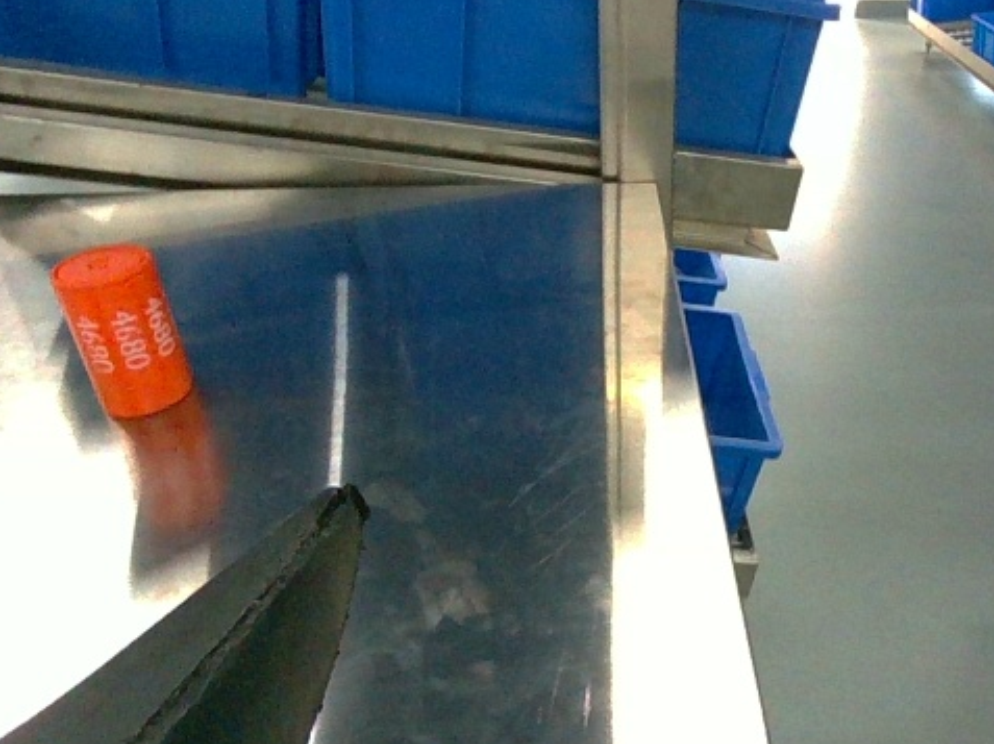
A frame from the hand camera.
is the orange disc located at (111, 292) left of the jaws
Yes.
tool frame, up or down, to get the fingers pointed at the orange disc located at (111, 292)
To aim directly at the orange disc located at (111, 292), the end effector must shift, in its own frame, down.
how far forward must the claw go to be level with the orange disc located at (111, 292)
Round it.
Ignoring sideways offset, the orange disc located at (111, 292) is ahead of the fingertips along the gripper's pointing direction by 29 centimeters.
